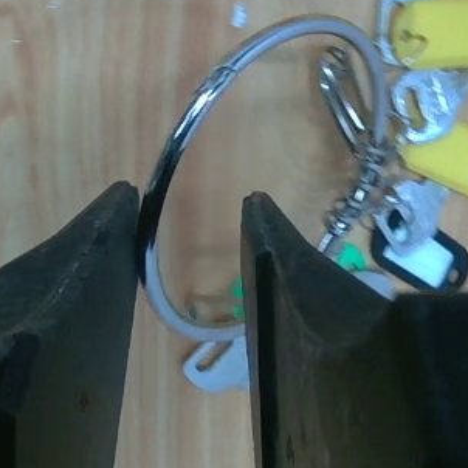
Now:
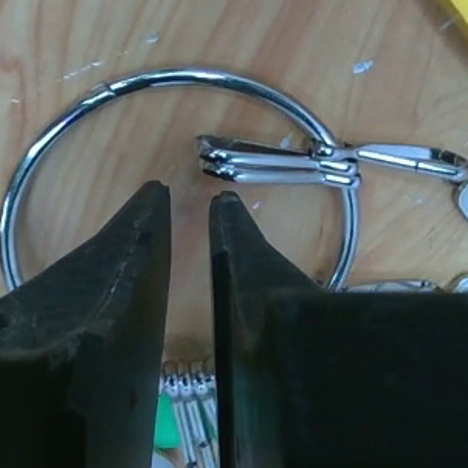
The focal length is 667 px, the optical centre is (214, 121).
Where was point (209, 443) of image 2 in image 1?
hidden
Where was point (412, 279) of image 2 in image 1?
[381, 97]
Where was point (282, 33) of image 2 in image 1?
out of view
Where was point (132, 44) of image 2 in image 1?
out of view
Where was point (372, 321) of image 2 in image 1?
on the gripper
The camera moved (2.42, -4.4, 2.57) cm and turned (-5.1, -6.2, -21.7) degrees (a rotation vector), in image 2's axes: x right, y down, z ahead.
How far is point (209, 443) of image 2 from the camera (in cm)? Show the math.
Match in image 1: hidden, so can't triangulate
Estimated depth ≈ 18.4 cm
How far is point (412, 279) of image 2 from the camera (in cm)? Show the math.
Match in image 1: (381, 97)
Lens distortion: small
With the camera's turn undone = (381, 97) rotated by (5.1, 6.2, 21.7) degrees = (467, 117)
Disparity in y = 117 - 279 = -162 px
Pixels from centre = 117 - 121 = -4 px
Depth = (focal length · move down - pixels from centre · move ahead) / disparity = (667 · (-4.4) - (-4) · 2.57) / (-162) = (-2934.8 - (-10.28)) / (-162) = -2924.52 / (-162) = 18.1 cm
